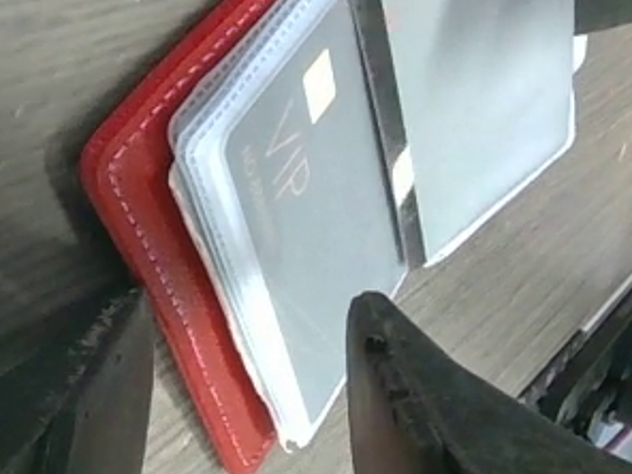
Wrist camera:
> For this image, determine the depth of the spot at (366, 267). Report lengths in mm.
About 196 millimetres.
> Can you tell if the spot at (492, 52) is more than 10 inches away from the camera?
No.
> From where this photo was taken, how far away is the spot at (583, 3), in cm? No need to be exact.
About 20 centimetres.
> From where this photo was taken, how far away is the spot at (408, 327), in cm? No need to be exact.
About 12 centimetres.
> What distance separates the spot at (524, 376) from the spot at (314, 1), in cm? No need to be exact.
About 28 centimetres.
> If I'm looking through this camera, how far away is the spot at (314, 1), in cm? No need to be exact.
About 15 centimetres.
